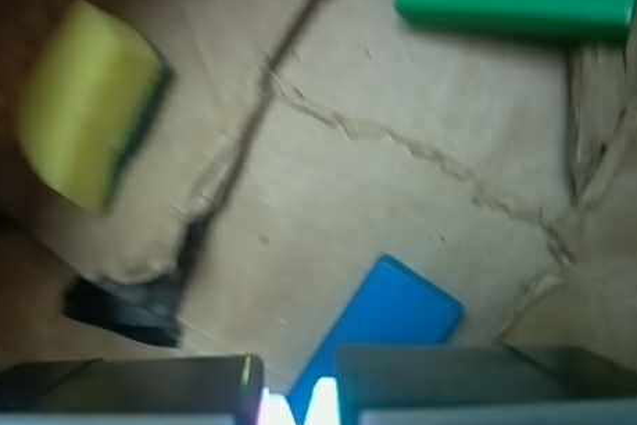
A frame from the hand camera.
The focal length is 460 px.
How wide is the sponge at (95, 92) where the fingers would close on it, in mm? Use a full sentence. The estimated width of the sponge at (95, 92) is 43 mm.
depth from camera for the sponge at (95, 92)
(Unit: mm) Use a full sentence. The image puts the sponge at (95, 92) at a depth of 148 mm.
How far off is the blue block at (396, 309) from whoever took this picture, in mm? Use a full sentence. The blue block at (396, 309) sits 139 mm from the camera.
